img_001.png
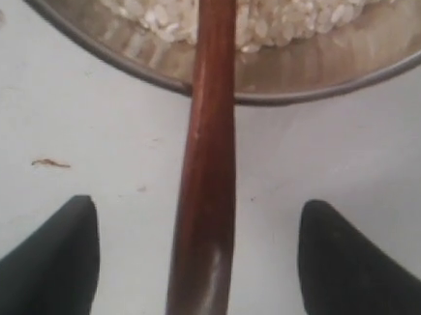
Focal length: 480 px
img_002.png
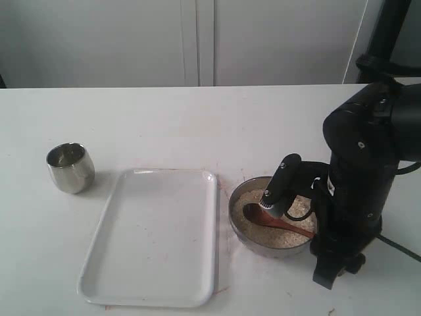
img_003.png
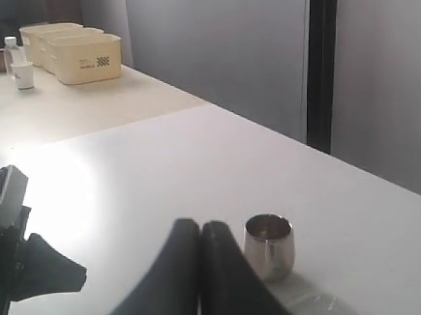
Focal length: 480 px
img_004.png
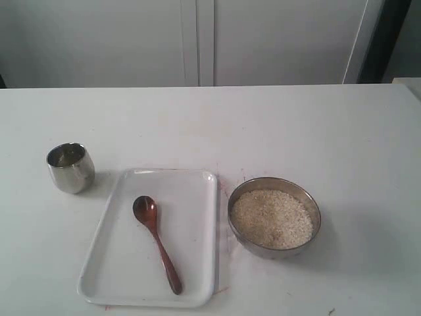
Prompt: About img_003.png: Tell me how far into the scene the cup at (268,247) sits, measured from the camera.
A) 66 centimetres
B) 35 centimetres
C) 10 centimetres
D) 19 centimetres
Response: A)

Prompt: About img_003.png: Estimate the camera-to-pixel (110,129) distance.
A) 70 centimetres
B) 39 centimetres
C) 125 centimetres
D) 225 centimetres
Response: C)

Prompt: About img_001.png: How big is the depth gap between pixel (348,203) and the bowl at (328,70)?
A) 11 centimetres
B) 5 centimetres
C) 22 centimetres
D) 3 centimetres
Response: A)

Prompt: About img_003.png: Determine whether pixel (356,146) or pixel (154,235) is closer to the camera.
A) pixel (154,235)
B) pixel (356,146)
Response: A)

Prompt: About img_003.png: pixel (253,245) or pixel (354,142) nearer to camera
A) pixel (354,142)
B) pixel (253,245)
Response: B)

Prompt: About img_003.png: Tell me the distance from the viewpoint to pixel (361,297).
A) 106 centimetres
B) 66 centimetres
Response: B)

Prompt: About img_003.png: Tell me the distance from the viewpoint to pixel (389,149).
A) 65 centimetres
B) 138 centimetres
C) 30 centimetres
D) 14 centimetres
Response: B)

